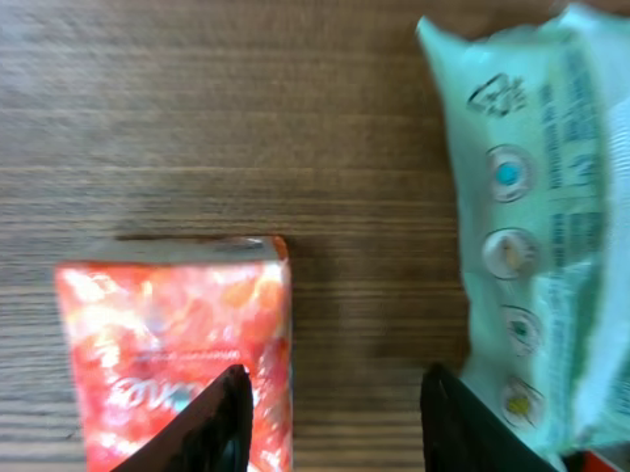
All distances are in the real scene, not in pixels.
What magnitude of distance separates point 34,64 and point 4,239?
0.159ft

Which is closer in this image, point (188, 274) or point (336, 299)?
point (188, 274)

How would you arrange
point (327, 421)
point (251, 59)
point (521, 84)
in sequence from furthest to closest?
point (327, 421) > point (251, 59) > point (521, 84)

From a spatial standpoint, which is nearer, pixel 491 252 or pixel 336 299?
pixel 491 252

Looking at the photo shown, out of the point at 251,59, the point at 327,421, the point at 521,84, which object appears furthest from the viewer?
the point at 327,421

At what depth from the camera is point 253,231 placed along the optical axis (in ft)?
0.41

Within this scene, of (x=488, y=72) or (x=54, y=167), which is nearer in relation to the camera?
(x=488, y=72)

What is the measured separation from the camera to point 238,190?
0.12 metres

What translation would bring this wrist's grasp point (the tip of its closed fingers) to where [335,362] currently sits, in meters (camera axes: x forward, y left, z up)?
(0.040, -0.002, -0.006)

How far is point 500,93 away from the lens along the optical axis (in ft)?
0.30

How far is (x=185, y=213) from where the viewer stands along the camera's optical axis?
0.12 metres

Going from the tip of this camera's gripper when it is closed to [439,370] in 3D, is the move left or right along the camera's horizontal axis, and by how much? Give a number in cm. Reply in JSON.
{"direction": "right", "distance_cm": 2.1}

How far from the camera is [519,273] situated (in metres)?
0.10

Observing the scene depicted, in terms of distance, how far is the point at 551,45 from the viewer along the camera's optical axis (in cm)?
9.3

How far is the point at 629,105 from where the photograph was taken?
3.36 inches

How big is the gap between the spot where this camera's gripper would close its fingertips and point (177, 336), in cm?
3.9

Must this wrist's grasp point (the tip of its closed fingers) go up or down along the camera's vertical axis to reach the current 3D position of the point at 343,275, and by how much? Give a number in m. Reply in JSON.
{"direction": "up", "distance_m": 0.022}

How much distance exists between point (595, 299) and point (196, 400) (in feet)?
0.29

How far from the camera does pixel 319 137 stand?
0.12 meters

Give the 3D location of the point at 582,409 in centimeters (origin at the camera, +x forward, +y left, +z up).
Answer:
(10.4, -6.8, -4.5)

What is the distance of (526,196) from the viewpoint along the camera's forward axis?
92 mm

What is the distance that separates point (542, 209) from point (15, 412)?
0.533 feet

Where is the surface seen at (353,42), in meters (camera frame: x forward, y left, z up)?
(0.112, -0.010, 0.051)

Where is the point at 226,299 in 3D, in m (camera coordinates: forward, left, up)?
(0.101, 0.021, -0.015)

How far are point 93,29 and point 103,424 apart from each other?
0.10m

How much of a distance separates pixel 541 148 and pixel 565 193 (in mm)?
11

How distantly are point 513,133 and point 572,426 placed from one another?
77mm
